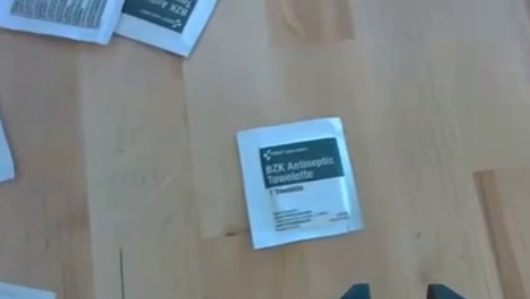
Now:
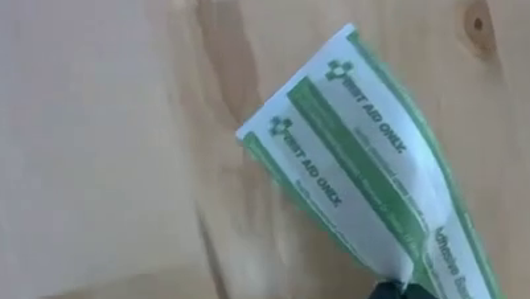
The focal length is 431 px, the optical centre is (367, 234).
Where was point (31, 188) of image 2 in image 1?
[468, 116]
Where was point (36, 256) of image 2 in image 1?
[470, 148]
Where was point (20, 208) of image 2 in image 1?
[463, 125]
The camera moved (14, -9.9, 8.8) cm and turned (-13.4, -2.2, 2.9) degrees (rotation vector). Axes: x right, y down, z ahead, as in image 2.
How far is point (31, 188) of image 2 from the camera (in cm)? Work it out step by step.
Same point in image 1: (468, 116)
Lens distortion: small
With the camera's turn undone = (468, 116) rotated by (13.4, 2.2, -2.9) degrees = (487, -10)
Disparity in x = 487 - 31 = 456 px
Pixels from centre = 487 - 367 = 120 px
Depth = (focal length · move right - pixels from centre · move ahead) / disparity = (431 · 14 - 120 · 8.8) / 456 = (6034 - 1056) / 456 = 4978 / 456 = 10.9 cm
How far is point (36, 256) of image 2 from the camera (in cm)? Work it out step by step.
Same point in image 1: (470, 148)
Lens distortion: small
With the camera's turn undone = (470, 148) rotated by (13.4, 2.2, -2.9) degrees = (489, 28)
Disparity in x = 489 - 36 = 453 px
Pixels from centre = 489 - 367 = 122 px
Depth = (focal length · move right - pixels from centre · move ahead) / disparity = (431 · 14 - 122 · 8.8) / 453 = (6034 - 1073.6) / 453 = 4960.4 / 453 = 11.0 cm
